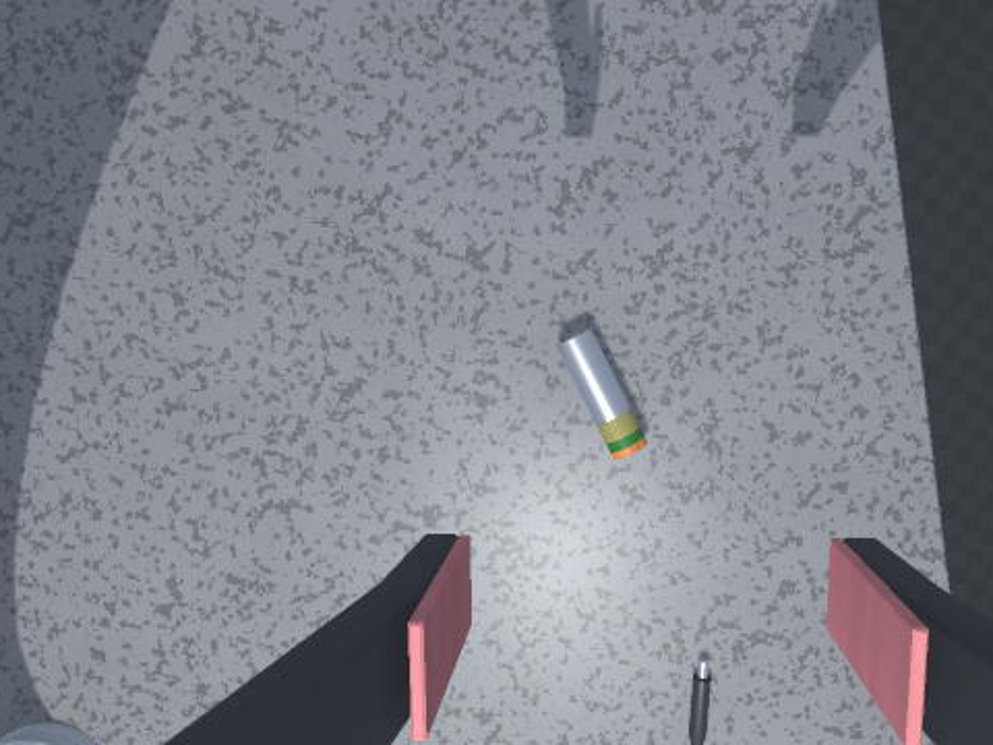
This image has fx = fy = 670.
### Should the end effector go left or right so it's aligned with the plug?
right

### If the gripper were to line up with the surface at (420, 143), would it shift left or right?
left

### How far do I shift left or right to line up with the battery (m)?
left by 0.009

### Measure the sideways offset of the surface at (371, 421) from the jaws. I need it in m.
left by 0.141

### how far do the fingers have to go forward to get to the battery
I need it in m. Leave out the unit.
0.215

